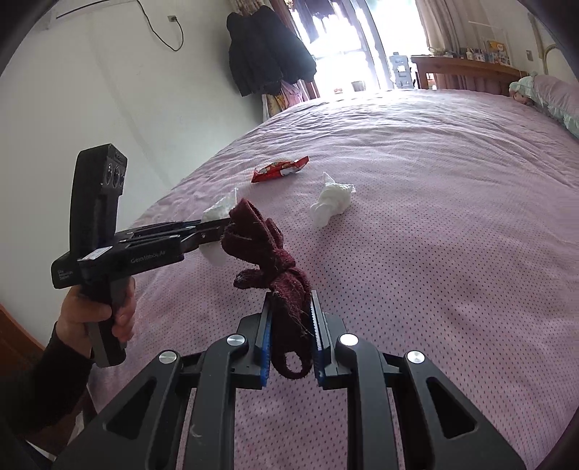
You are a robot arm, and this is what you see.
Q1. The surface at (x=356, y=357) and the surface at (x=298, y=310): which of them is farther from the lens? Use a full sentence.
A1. Of the surface at (x=356, y=357) and the surface at (x=298, y=310), the more remote from the camera is the surface at (x=298, y=310).

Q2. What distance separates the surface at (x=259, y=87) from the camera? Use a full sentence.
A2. The surface at (x=259, y=87) appears at a camera distance of 168.8 cm.

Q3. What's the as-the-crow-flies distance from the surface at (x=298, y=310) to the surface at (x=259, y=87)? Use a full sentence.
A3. Going straight from the surface at (x=298, y=310) to the surface at (x=259, y=87) covers 219.0 cm.

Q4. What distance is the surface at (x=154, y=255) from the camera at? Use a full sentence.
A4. Along the camera's viewing axis, the surface at (x=154, y=255) is 12.7 cm out.

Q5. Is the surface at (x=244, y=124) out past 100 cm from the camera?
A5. Yep

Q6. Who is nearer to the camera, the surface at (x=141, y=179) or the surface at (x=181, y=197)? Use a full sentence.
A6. In the comparison between the surface at (x=141, y=179) and the surface at (x=181, y=197), the closer to the camera is the surface at (x=181, y=197).

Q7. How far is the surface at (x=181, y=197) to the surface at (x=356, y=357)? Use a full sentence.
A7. Measured point to point, the surface at (x=181, y=197) and the surface at (x=356, y=357) are 57.0 cm apart.

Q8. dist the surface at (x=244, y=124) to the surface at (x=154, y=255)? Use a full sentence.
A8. In the real scene, the surface at (x=244, y=124) and the surface at (x=154, y=255) are separated by 214.5 cm, point to point.

